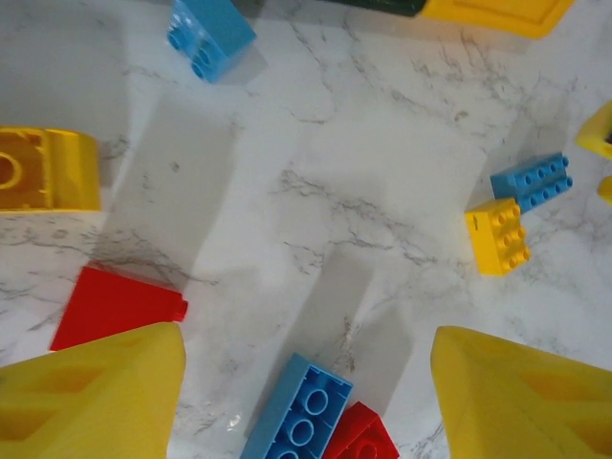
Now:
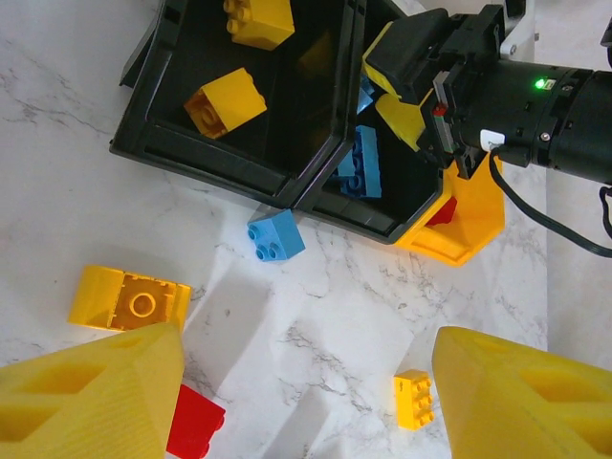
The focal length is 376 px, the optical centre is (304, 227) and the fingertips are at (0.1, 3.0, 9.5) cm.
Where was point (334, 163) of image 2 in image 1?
out of view
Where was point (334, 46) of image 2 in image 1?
out of view
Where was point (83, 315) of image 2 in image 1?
out of view
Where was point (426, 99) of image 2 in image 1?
out of view
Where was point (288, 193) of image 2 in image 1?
out of view
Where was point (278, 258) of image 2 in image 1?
[222, 66]
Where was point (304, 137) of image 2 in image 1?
out of view
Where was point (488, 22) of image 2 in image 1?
out of view
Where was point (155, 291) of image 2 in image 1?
[13, 147]
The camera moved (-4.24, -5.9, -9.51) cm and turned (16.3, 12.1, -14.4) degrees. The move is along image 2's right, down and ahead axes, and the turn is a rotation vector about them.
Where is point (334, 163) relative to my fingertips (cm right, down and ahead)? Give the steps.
Same point in image 1: out of view, so can't triangulate
Depth ≈ 25.3 cm
Right of the camera = (x − centre x) × depth / focal length = (334 − 304) × 25.3 / 376 = 2.0 cm
Down from the camera = (y − centre y) × depth / focal length = (163 − 227) × 25.3 / 376 = -4.3 cm
From the fingertips = (right, down, depth) − fingertips = (2.0, -4.3, 25.3) − (0.1, 3.0, 9.5) = (1.9, -7.3, 15.8) cm
Would the fingertips close on that exact spot? no
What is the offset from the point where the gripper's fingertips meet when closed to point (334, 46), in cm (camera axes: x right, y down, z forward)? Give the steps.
Same point in image 1: out of view, so can't triangulate
Depth ≈ 25.9 cm
Right of the camera = (x − centre x) × depth / focal length = (334 − 304) × 25.9 / 376 = 2.1 cm
Down from the camera = (y − centre y) × depth / focal length = (46 − 227) × 25.9 / 376 = -12.5 cm
From the fingertips = (right, down, depth) − fingertips = (2.1, -12.5, 25.9) − (0.1, 3.0, 9.5) = (2.0, -15.5, 16.4) cm
Would the fingertips close on that exact spot? no
